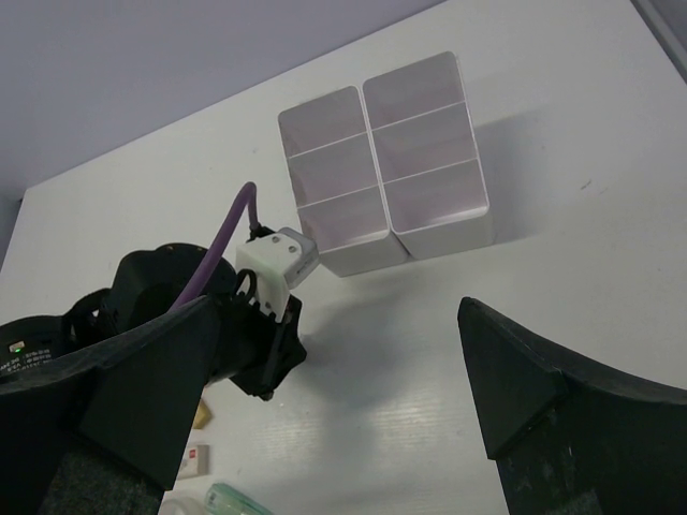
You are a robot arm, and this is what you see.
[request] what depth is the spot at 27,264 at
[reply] 76.0 cm
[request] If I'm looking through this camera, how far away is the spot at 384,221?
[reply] 47.7 cm
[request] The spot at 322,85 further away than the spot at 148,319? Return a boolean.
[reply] True
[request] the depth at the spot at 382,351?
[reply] 44.2 cm
